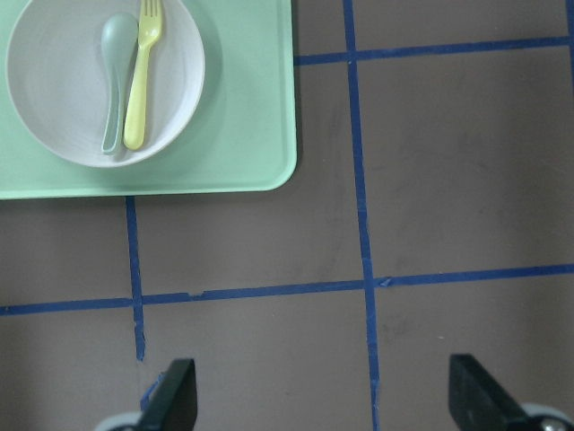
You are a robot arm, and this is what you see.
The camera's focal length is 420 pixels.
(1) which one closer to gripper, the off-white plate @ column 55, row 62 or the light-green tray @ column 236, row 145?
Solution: the light-green tray
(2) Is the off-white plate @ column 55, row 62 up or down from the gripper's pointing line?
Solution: up
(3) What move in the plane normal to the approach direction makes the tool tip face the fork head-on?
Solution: 17 cm to the left / 11 cm up
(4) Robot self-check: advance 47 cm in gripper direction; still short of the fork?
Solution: no
